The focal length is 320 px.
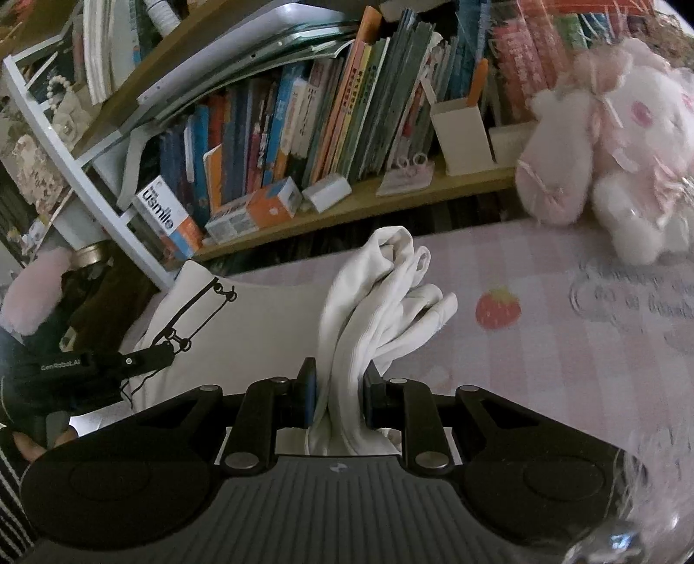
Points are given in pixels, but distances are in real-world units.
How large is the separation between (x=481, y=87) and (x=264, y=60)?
0.215 meters

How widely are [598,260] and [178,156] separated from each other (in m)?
0.562

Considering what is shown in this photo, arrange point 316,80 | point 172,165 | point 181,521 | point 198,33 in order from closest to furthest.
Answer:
point 181,521, point 198,33, point 316,80, point 172,165

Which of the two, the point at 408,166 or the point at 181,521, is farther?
the point at 408,166

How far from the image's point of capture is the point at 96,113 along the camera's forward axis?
346 mm

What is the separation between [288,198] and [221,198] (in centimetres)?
14.0

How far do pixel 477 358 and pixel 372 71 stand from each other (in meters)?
0.308

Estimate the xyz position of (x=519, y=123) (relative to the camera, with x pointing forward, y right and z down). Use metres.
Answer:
(0.266, 0.188, -0.172)

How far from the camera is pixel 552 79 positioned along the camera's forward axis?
218 mm

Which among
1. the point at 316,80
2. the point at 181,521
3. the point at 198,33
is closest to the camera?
the point at 181,521

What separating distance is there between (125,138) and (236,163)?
321 millimetres

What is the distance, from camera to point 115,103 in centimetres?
30.5

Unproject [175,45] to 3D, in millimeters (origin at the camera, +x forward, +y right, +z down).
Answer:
(244, -175, -264)

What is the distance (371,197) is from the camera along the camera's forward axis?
0.362m

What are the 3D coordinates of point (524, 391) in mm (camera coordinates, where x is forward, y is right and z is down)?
(179, 122, 66)

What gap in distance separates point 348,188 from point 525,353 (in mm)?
274

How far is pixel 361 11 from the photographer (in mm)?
285

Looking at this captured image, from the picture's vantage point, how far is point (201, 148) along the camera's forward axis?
420mm

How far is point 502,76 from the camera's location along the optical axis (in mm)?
247

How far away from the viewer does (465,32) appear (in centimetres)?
23.5

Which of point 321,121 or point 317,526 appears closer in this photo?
point 317,526

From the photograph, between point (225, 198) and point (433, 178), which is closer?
point (433, 178)

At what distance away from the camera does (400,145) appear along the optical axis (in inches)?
13.93
